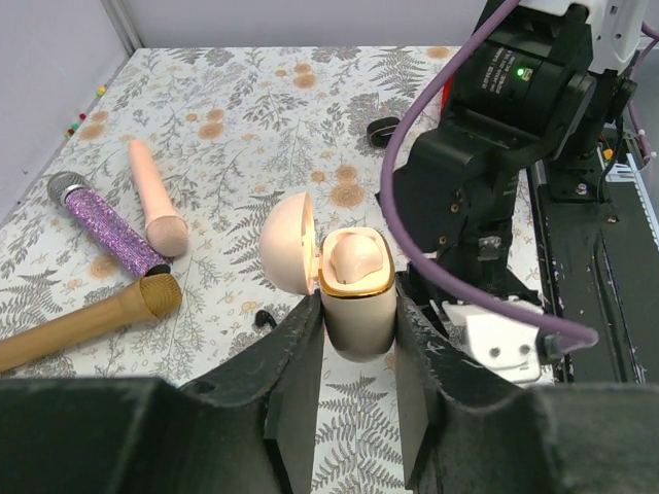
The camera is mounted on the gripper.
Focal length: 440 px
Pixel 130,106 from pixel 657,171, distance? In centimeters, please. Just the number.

81.0

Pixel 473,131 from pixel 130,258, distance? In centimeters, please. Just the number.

41.2

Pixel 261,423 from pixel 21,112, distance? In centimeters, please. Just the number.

80.5

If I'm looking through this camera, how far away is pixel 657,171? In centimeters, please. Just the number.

53.9

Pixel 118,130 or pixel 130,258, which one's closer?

pixel 130,258

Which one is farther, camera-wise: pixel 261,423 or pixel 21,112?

pixel 21,112

